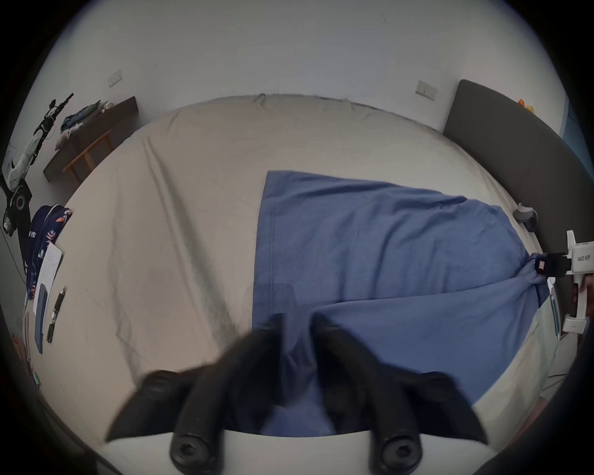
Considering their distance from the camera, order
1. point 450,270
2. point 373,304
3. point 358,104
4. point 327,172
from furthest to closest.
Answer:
1. point 358,104
2. point 327,172
3. point 450,270
4. point 373,304

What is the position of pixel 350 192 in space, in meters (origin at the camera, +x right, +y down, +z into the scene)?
(0.084, -0.072, 0.261)

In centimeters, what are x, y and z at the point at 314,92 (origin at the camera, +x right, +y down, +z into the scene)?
(9.9, -85.7, 79.5)

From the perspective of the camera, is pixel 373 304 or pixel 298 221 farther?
pixel 298 221

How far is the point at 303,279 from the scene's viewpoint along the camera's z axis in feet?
0.571

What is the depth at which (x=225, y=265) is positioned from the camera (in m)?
0.178

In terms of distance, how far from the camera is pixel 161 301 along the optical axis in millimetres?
144

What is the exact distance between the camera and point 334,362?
63 millimetres

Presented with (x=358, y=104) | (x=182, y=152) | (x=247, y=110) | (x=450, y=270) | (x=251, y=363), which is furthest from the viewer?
(x=358, y=104)

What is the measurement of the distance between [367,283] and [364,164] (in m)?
0.261

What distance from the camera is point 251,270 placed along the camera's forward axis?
0.580 feet

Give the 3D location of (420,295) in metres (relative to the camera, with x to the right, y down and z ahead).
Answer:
(0.142, 0.066, 0.165)

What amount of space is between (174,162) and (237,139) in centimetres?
16.3

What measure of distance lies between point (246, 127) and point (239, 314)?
493mm

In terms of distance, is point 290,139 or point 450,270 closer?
point 450,270

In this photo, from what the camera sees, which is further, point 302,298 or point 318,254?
point 318,254

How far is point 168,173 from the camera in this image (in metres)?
0.286

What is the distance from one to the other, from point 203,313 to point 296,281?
98 mm

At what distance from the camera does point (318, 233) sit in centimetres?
21.1

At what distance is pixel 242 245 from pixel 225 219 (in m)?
0.050

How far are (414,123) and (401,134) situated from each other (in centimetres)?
49.6

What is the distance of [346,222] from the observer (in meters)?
0.222

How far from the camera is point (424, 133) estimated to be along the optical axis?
0.655m
